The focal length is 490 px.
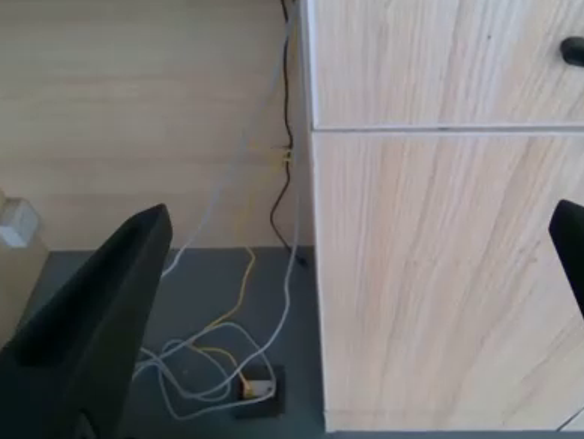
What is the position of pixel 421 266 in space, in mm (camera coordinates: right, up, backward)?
(127, -46, -479)

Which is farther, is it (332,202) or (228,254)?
(228,254)

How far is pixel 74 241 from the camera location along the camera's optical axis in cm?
126.9

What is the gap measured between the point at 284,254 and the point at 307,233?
3.02 inches

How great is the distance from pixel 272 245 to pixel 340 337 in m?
0.65

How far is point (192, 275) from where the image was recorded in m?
1.22

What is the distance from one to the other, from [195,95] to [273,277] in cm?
46.8

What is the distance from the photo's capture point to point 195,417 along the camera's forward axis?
40.60 inches

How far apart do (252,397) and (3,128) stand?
2.372ft

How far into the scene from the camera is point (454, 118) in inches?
13.28

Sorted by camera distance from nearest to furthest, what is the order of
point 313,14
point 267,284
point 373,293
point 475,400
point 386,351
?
point 313,14
point 373,293
point 386,351
point 475,400
point 267,284

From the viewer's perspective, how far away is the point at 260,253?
1230mm

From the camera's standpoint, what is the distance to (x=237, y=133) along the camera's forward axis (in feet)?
3.20

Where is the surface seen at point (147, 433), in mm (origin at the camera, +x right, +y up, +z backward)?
(-291, -436, -1023)

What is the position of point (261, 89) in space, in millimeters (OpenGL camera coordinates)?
(-50, 228, -892)

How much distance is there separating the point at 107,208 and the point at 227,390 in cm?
49.2

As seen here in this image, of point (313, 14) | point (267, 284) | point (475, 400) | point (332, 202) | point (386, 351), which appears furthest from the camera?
point (267, 284)

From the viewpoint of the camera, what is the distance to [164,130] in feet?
3.23

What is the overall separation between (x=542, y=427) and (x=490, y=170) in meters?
0.73

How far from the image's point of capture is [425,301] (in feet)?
1.74

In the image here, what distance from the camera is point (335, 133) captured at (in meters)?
0.35

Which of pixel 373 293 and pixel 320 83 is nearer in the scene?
pixel 320 83
